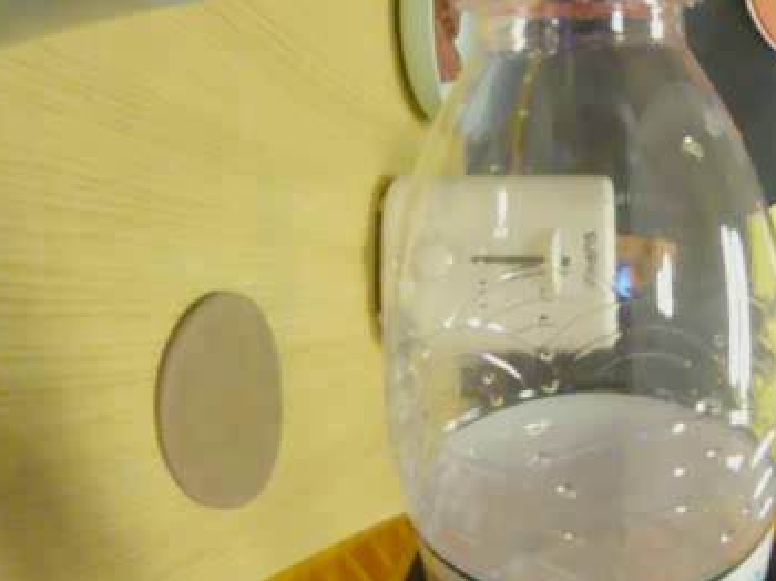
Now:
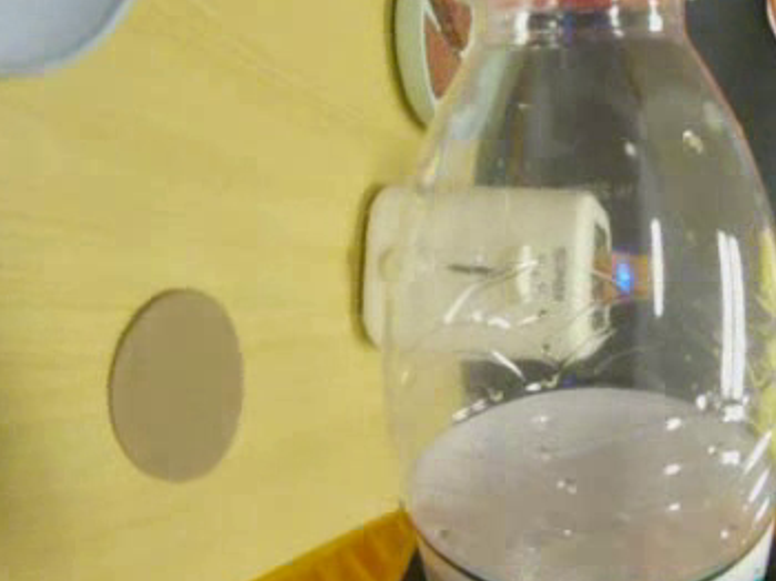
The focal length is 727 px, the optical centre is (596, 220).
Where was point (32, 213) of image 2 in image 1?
[68, 206]
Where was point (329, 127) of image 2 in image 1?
[345, 115]
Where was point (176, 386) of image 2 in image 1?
[220, 398]
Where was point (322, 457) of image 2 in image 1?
[355, 463]
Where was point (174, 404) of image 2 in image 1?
[219, 417]
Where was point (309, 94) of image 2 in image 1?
[327, 79]
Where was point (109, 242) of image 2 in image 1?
[148, 238]
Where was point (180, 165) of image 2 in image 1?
[214, 152]
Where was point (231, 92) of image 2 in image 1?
[259, 74]
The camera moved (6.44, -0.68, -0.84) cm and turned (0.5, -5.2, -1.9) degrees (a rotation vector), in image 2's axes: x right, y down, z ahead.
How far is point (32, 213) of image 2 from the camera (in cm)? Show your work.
Same point in image 1: (68, 206)
Lens distortion: too large to triangulate
Depth by eye: about 23.2 cm
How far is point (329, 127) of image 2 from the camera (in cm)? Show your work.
Same point in image 1: (345, 115)
Lens distortion: too large to triangulate
Depth by eye: about 47.8 cm
